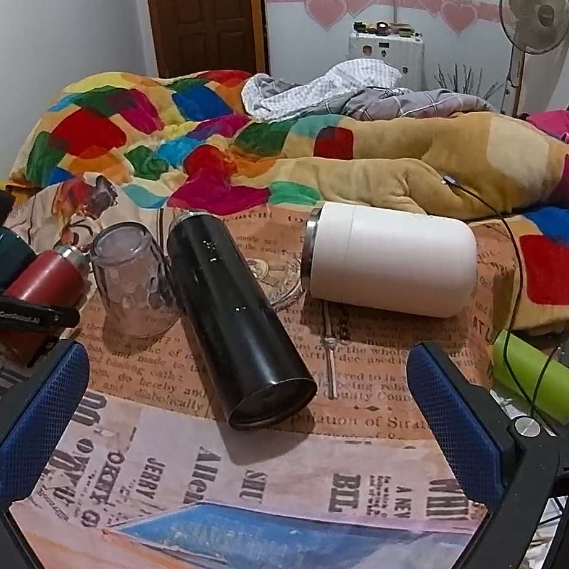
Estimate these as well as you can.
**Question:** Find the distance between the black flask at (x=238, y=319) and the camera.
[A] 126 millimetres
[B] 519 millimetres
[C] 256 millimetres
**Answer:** C

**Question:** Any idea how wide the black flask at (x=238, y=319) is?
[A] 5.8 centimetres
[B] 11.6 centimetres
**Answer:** A

